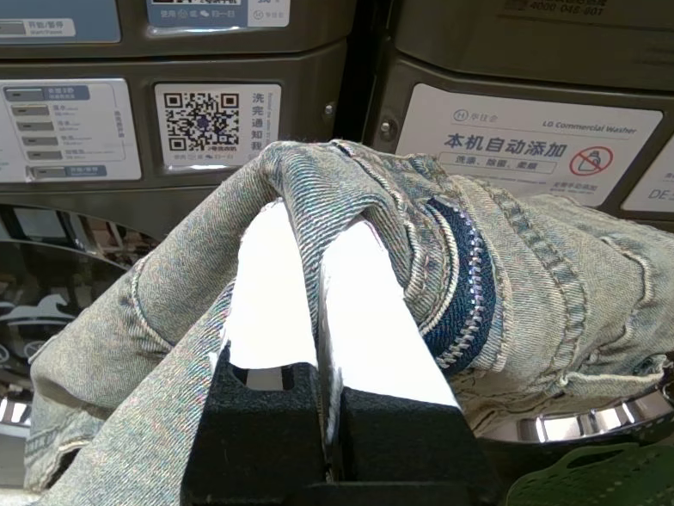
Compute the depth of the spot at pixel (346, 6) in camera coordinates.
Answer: 413 mm
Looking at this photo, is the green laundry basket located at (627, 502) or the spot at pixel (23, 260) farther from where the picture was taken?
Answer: the green laundry basket located at (627, 502)
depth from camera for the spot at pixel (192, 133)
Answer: 458 mm
